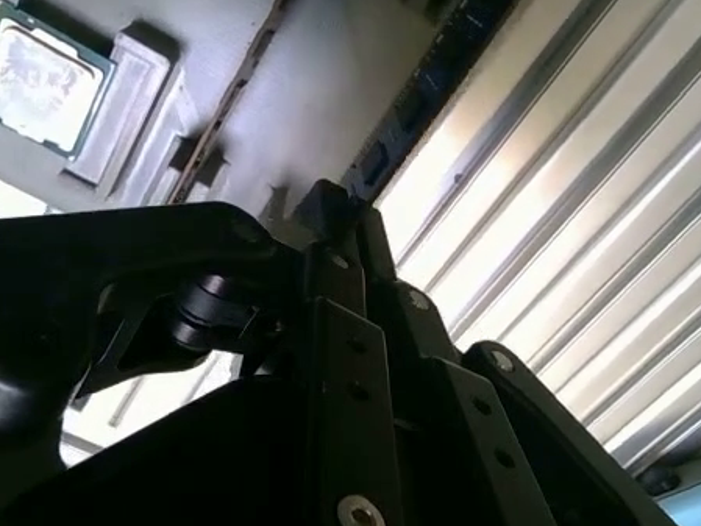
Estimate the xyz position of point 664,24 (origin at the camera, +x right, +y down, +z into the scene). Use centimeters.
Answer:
(9.9, -7.6, 19.7)

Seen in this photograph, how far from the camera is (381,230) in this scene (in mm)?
146

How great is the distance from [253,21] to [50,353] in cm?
14.3

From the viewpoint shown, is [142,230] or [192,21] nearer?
[142,230]

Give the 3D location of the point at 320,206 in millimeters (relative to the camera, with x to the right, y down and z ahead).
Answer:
(-7, -13, 144)

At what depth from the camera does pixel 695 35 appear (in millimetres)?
199

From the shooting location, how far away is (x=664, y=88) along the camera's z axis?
0.207m

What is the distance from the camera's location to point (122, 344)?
95mm

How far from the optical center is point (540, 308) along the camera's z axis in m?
0.251

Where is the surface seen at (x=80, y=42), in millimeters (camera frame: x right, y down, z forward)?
(-83, -68, 184)

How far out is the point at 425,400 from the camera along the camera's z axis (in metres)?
0.095

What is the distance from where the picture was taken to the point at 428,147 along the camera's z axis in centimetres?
21.5

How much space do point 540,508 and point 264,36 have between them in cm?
15.5

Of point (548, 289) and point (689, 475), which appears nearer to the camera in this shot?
point (548, 289)

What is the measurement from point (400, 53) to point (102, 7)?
0.304 ft

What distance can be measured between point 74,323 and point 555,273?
202 mm

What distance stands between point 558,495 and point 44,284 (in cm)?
8.0

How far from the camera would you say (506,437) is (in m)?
0.088

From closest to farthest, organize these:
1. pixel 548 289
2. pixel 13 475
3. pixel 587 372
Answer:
pixel 13 475
pixel 548 289
pixel 587 372

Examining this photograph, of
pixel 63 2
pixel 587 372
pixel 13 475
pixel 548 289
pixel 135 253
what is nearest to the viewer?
pixel 13 475

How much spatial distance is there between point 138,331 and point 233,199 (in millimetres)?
117

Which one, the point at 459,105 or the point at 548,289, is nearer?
the point at 459,105

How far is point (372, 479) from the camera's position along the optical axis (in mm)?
68
